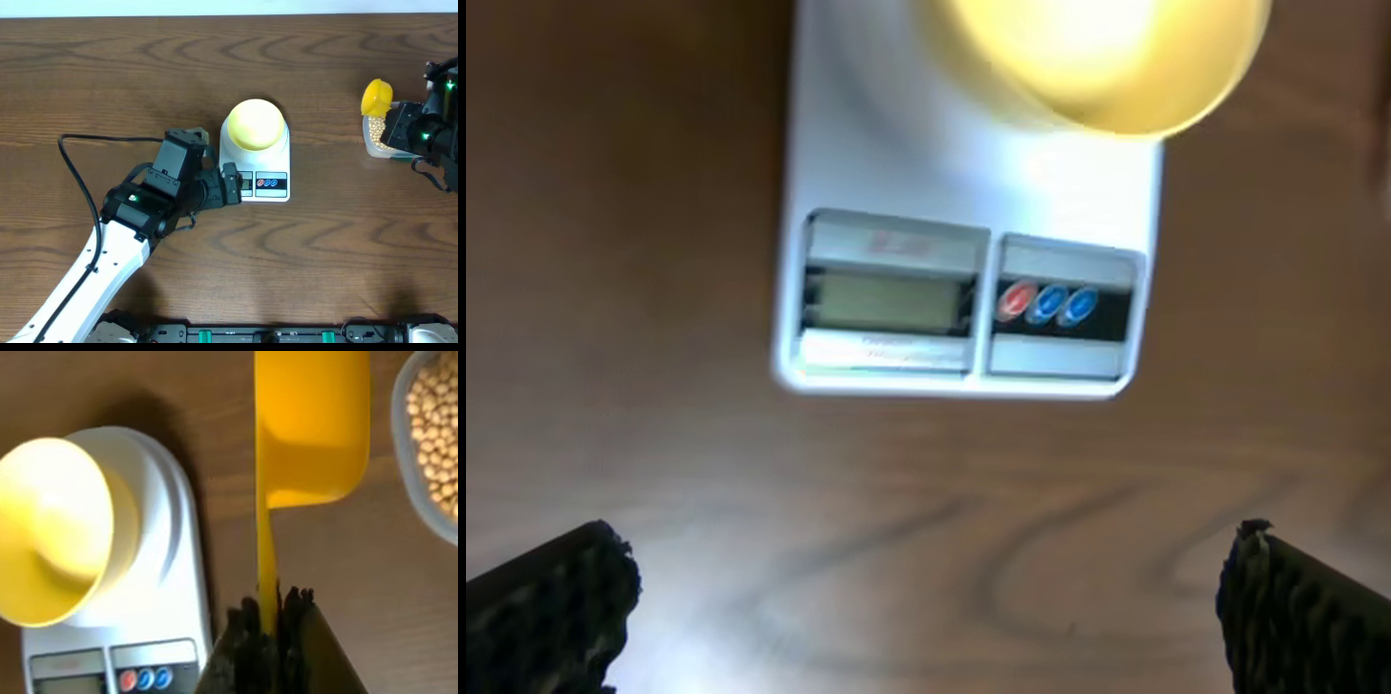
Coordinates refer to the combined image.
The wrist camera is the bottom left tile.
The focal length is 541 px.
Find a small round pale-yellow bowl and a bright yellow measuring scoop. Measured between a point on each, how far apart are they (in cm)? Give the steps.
Small round pale-yellow bowl: at (48, 531), depth ≈ 38.4 cm
Bright yellow measuring scoop: at (311, 394), depth ≈ 10.8 cm
Difference in the image plane ≈ 17.3 cm
Depth difference = 38.4 - 10.8 = 27.6 cm
Distance = sqrt(difference in the image plane^2 + depth difference^2) = sqrt(17.3^2 + 27.6^2) = 32.6 cm
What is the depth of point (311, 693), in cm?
6.5
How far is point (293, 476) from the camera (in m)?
0.11
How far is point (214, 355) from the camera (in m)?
0.42
